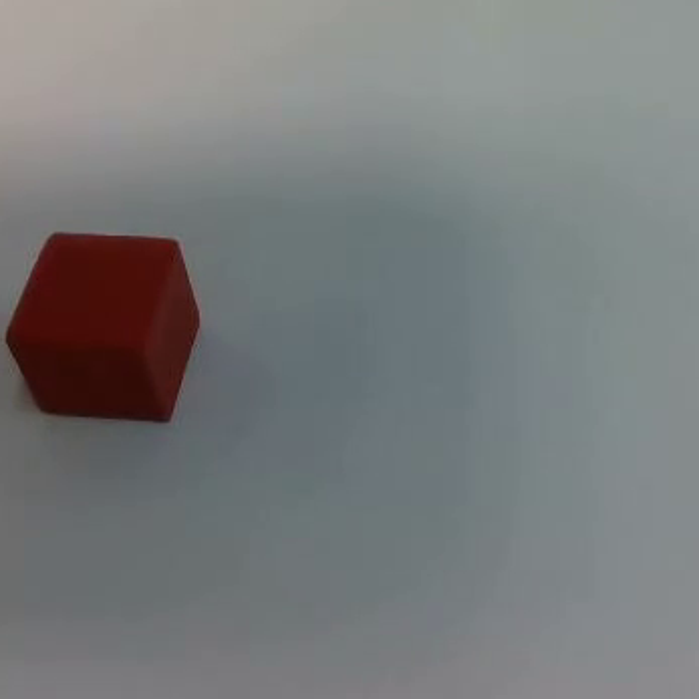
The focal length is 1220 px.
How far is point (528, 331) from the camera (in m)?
0.481
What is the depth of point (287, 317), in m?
0.489
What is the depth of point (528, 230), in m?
0.515
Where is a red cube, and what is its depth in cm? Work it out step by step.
Location: (101, 337)
Endpoints: (12, 320), (197, 332)
Apparent span = √((197 − 12)² + (332 − 320)²) = 185 px
Actual span ≈ 7.0 cm
Depth = focal length × actual span / apparent span = 1220 × 7.0 / 185 = 46.2 cm
